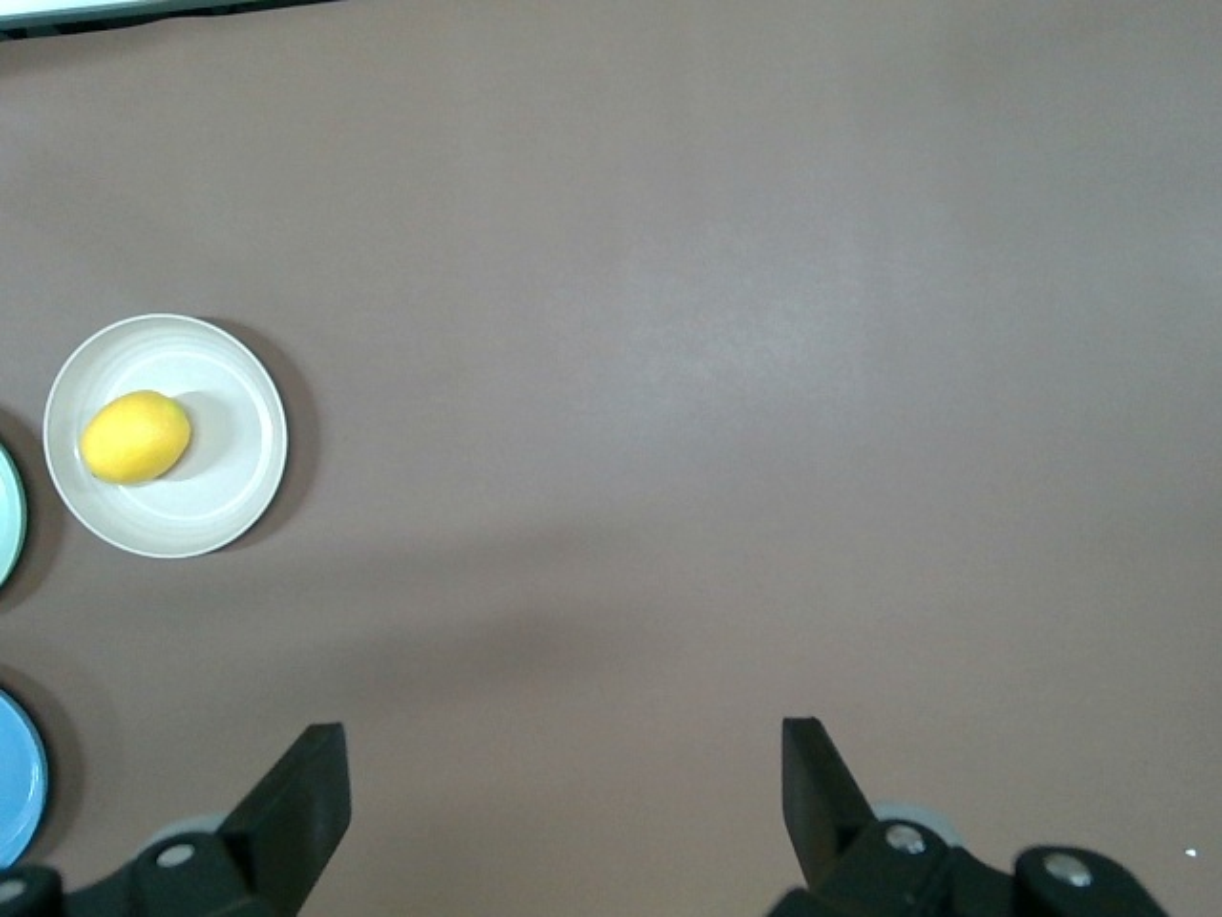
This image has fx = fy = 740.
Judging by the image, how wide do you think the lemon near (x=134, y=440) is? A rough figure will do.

8 cm

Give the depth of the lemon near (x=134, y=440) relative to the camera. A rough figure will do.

Close to 56 cm.

